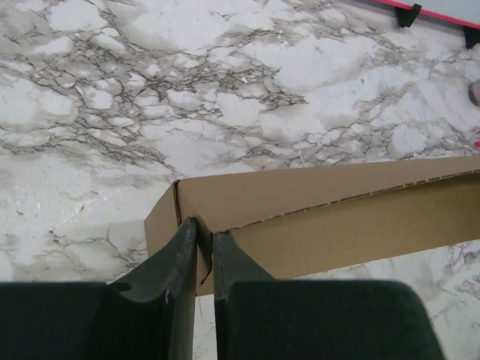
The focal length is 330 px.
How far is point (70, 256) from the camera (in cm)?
31.6
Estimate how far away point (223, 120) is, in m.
0.39
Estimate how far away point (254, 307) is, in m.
0.03
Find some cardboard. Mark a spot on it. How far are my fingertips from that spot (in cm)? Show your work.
Where the fingertips would meet: pixel (206, 224), depth: about 14.9 cm
Cardboard: pixel (319, 219), depth: about 20.8 cm
Forward = object depth - fingertip depth = 20.8 - 14.9 = 5.9 cm
Right of the fingertips: about 6.9 cm
Down from the fingertips: about 0.4 cm
Distance = sqrt(forward^2 + right^2 + down^2) = sqrt(5.9^2 + 6.9^2 + 0.4^2) = 9.1 cm
